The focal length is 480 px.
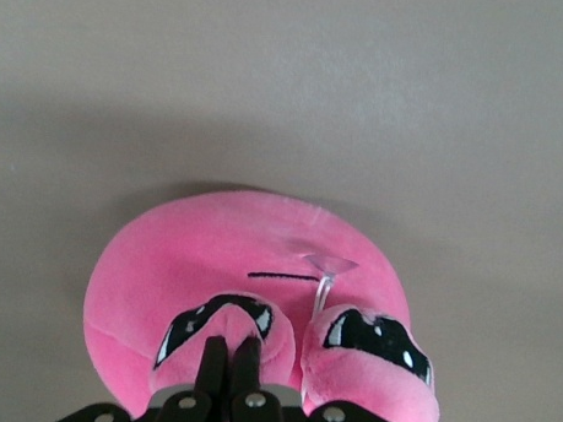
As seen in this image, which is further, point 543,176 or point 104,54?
point 543,176

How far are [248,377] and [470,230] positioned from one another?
26.0cm

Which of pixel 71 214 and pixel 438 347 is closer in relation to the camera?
pixel 71 214

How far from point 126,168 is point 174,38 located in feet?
0.309

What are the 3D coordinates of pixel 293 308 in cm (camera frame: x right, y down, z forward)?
(0.5, 4.1, 20.3)

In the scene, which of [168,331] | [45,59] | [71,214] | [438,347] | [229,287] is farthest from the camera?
[438,347]

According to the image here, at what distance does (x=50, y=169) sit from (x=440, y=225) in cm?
27.8

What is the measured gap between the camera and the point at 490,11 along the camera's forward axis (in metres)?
0.314

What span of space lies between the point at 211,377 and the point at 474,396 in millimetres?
312

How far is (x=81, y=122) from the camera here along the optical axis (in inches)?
12.46

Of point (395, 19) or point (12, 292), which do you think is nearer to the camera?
point (395, 19)

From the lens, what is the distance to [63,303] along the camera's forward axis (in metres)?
0.345

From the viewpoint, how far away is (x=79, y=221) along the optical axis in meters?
0.332

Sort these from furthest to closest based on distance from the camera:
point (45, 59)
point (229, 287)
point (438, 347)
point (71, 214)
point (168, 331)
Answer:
point (438, 347), point (71, 214), point (45, 59), point (229, 287), point (168, 331)

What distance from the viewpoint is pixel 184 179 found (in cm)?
32.9

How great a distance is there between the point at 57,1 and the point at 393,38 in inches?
8.79

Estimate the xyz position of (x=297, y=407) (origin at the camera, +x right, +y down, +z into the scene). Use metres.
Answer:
(0.004, 0.051, 0.124)

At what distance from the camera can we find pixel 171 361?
0.498ft

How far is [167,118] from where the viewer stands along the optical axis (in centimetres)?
31.9

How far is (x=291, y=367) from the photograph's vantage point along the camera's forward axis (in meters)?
0.167

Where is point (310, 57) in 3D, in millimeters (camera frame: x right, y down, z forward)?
(20, -103, 315)

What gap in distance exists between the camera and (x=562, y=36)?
1.049 feet

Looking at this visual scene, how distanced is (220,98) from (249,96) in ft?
0.066
